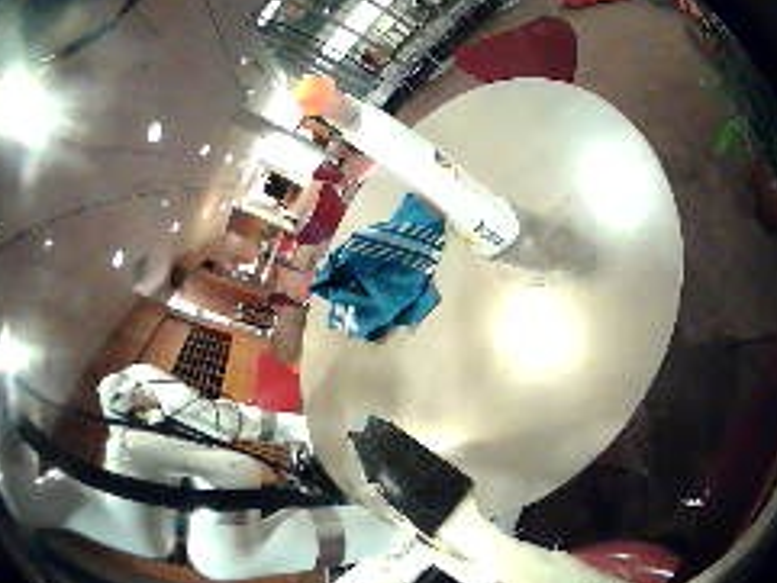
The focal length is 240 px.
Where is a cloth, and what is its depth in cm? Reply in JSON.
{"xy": [375, 281], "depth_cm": 41.3}
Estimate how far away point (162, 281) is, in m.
3.491
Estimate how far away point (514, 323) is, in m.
0.246
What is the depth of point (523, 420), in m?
0.205
